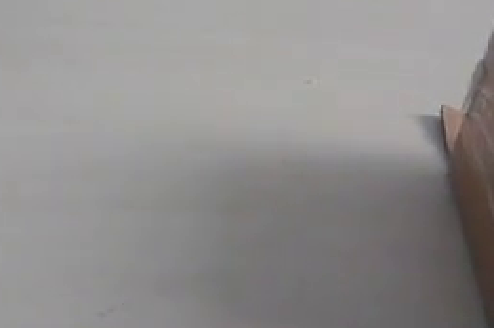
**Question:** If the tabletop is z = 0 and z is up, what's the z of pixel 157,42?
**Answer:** around 0.000 metres

